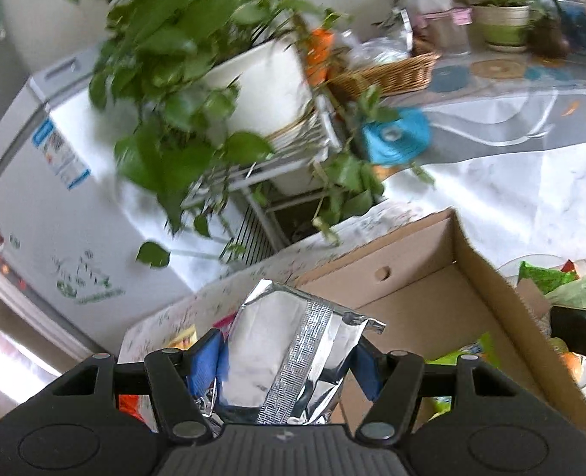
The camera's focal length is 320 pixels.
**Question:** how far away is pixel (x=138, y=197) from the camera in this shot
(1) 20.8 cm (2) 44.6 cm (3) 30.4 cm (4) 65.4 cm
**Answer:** 2

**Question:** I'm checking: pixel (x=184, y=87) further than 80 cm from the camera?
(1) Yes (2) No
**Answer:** 2

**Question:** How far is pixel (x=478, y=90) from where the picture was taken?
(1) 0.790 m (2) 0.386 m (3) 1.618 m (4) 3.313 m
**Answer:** 2

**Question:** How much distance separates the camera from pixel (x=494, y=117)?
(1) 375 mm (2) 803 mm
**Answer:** 1

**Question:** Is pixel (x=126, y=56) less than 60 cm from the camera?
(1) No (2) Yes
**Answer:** 2

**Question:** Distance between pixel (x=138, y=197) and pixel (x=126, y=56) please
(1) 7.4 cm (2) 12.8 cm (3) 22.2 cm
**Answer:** 3

